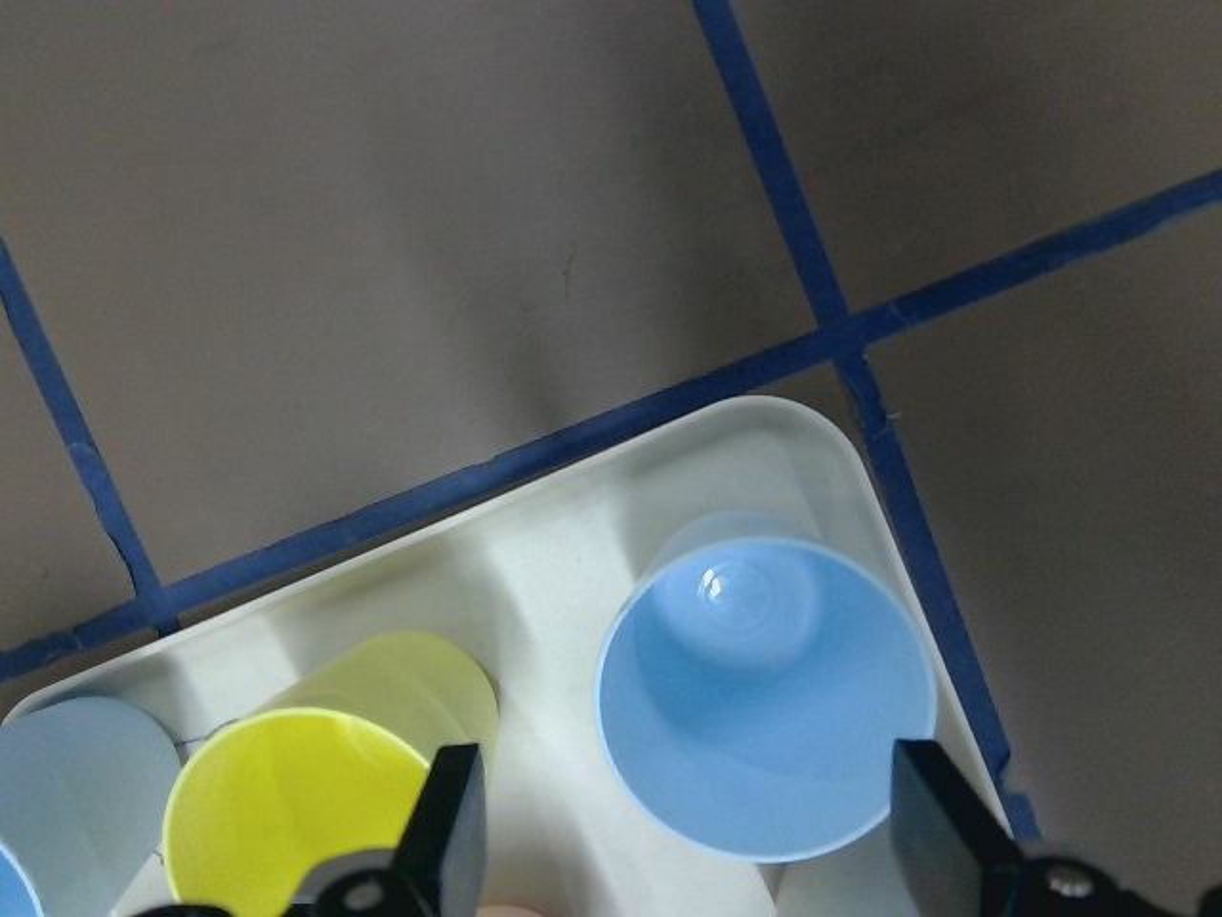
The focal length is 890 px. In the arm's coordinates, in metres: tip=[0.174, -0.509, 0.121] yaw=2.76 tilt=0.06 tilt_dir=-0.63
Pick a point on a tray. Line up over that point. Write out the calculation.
Tray: pixel (524, 577)
Going straight down, the gripper lands at: (679, 606)
Offset right in the image ≈ -0.049 m
Offset up in the image ≈ 0.008 m
Image right, in the arm's axes = (cos(yaw), sin(yaw)) = (cos(2.76), sin(2.76)) = (-0.928, 0.372)
Image up, in the arm's axes = (-sin(yaw), cos(yaw)) = (-0.372, -0.928)
Move = offset right × image right + offset up × image up = -0.049 × (-0.928, 0.372) + 0.008 × (-0.372, -0.928) = (0.042, -0.026) m
New position = tip + move = (0.174, -0.509) + (0.042, -0.026) = (0.216, -0.535) m
Distance to move = √(0.042² + (-0.026)²) = 0.049 m
Lined up already (within 0.02 m)? 0.049 ≥ 0.02, so no
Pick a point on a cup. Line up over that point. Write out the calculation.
Cup: pixel (766, 669)
Going straight down, the gripper lands at: (679, 606)
Offset right in the image ≈ 0.028 m
Offset up in the image ≈ -0.020 m
Image right, in the arm's axes = (cos(yaw), sin(yaw)) = (cos(2.76), sin(2.76)) = (-0.928, 0.372)
Image up, in the arm's axes = (-sin(yaw), cos(yaw)) = (-0.372, -0.928)
Move = offset right × image right + offset up × image up = 0.028 × (-0.928, 0.372) + (-0.020) × (-0.372, -0.928) = (-0.019, 0.029) m
New position = tip + move = (0.174, -0.509) + (-0.019, 0.029) = (0.155, -0.480) m
Distance to move = √((-0.019)² + 0.029²) = 0.035 m
Lined up already (within 0.02 m)? 0.035 ≥ 0.02, so no
